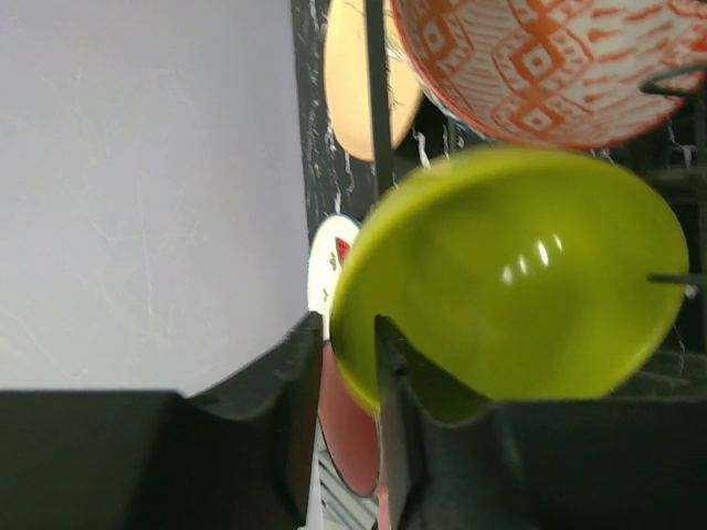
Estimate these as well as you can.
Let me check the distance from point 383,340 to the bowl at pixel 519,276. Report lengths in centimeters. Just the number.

6.0

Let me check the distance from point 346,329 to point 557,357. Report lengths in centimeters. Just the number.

7.7

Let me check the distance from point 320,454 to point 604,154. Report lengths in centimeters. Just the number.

55.9

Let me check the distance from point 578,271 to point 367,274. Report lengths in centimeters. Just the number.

7.0

